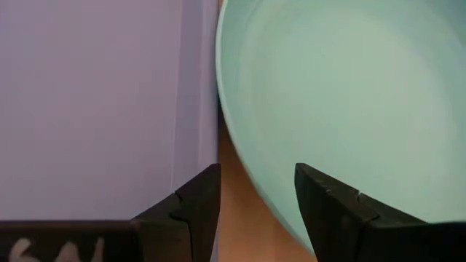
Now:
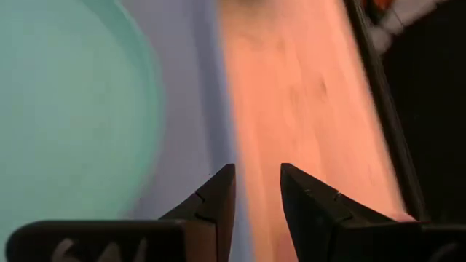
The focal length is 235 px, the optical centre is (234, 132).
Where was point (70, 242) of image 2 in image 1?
on the gripper
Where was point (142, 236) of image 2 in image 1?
on the gripper
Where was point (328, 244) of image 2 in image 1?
on the gripper
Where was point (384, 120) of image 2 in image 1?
out of view
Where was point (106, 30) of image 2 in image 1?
out of view
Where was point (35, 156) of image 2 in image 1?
out of view
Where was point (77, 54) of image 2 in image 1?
out of view
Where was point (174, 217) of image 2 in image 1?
on the gripper
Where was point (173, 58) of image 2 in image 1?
[137, 59]
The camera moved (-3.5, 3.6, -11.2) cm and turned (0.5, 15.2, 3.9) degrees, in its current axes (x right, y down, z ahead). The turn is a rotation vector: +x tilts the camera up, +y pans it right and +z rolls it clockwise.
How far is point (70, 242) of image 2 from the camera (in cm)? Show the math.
Same point in image 1: it moves with the camera, so can't triangulate
Estimated depth ~ 3.5 cm
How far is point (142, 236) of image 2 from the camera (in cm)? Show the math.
Same point in image 1: it moves with the camera, so can't triangulate
Estimated depth ~ 3.4 cm
